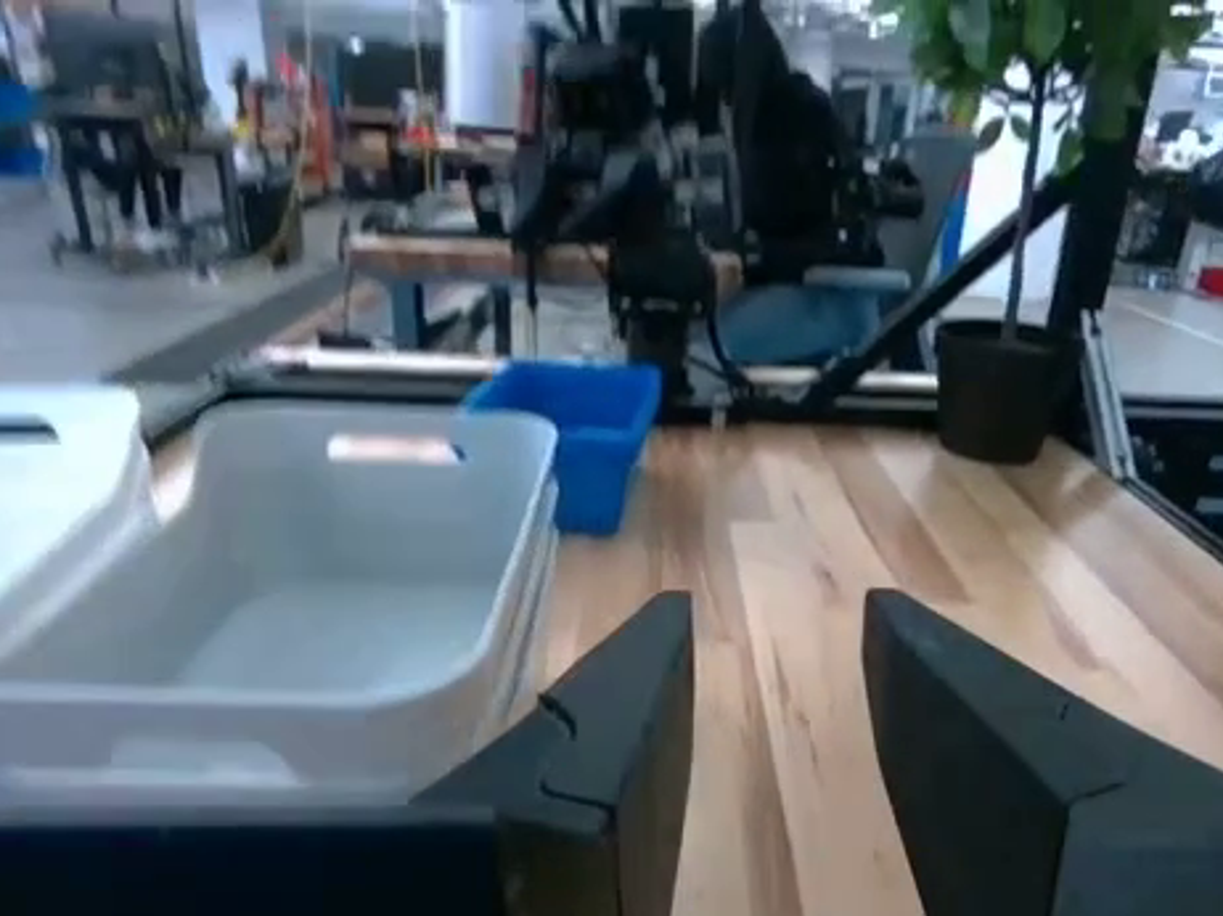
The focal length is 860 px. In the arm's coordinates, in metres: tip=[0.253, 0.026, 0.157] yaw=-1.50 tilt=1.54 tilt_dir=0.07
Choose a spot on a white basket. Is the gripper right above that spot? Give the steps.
White basket: at (284, 657)
Spot straight below the gripper: below the picture
Error right in the picture ≈ -0.194 m
Error up in the picture ≈ 0.237 m
Picture right, in the arm's axes = (cos(yaw), sin(yaw)) = (cos(-1.50), sin(-1.50)) = (0.071, -0.997)
Picture up, in the arm's axes = (-sin(yaw), cos(yaw)) = (0.997, 0.071)
Move = error right × picture right + error up × picture up = -0.194 × (0.071, -0.997) + 0.237 × (0.997, 0.071) = (0.223, 0.210) m
Target = tip + move = (0.253, 0.026) + (0.223, 0.210) = (0.476, 0.236) m
Length of the move = √(0.223² + 0.210²) = 0.306 m
Lined up (within 0.02 m)? 0.306 ≥ 0.02, so no
